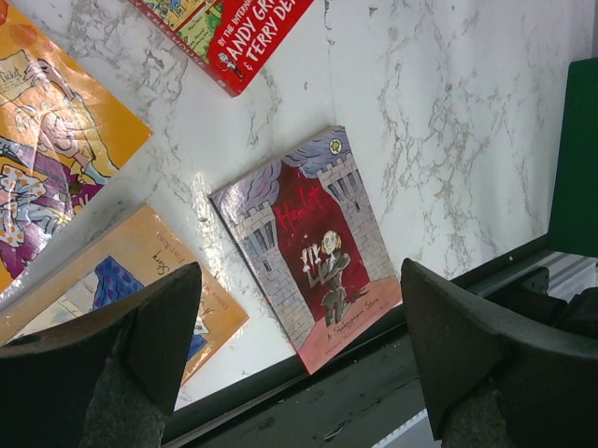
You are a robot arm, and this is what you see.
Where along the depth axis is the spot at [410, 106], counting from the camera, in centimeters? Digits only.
37.6
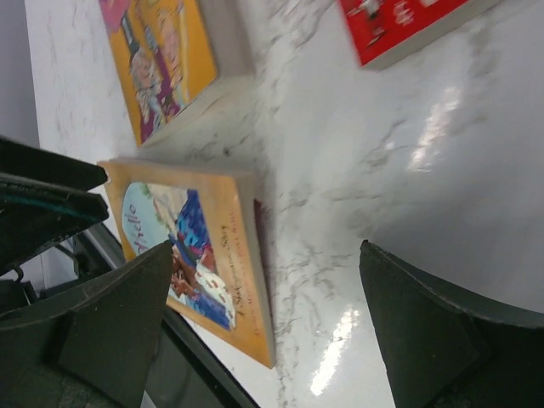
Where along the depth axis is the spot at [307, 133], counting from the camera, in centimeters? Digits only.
16.1
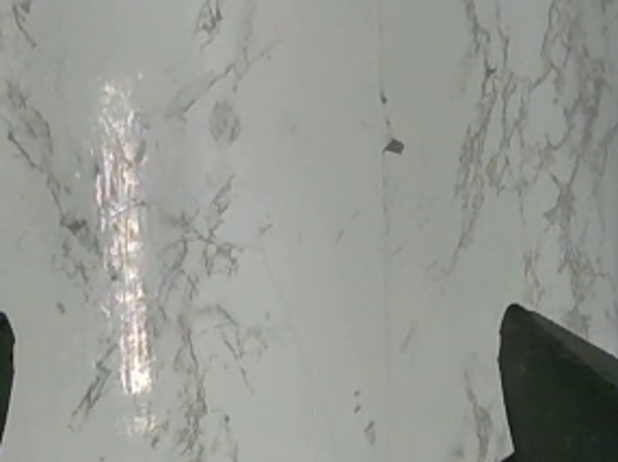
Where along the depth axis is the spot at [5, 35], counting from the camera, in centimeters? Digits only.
20.0
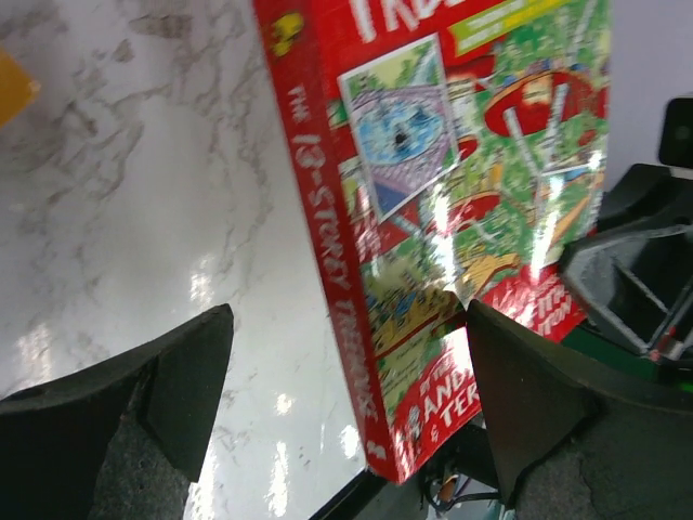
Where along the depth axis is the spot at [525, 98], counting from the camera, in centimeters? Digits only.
13.8
